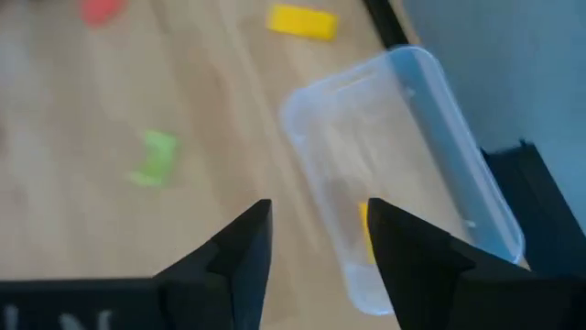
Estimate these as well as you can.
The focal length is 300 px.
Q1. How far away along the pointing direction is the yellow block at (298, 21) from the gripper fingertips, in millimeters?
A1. Estimated 276 mm.

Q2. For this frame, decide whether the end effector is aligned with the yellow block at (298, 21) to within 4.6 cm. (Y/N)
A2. N

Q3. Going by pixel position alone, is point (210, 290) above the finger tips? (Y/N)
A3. N.

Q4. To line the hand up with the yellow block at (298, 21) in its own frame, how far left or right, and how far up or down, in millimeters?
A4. It's 4 mm to the left and 89 mm up in the gripper's frame.

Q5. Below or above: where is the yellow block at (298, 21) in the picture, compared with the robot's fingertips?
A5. The yellow block at (298, 21) appears above the robot's fingertips in the picture.

